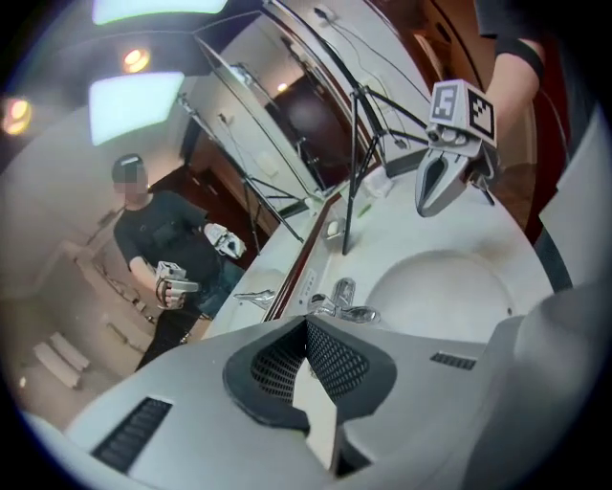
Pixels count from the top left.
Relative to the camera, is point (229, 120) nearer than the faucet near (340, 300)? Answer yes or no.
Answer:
No
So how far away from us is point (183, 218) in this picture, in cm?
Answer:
Around 69.3 centimeters.
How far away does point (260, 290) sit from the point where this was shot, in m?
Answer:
Roughly 0.638 meters from the viewpoint.
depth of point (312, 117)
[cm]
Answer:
63.7 centimeters.
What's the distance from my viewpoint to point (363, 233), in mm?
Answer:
Approximately 518 millimeters.
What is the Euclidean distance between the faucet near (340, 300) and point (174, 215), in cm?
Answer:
About 93.6 centimeters apart.
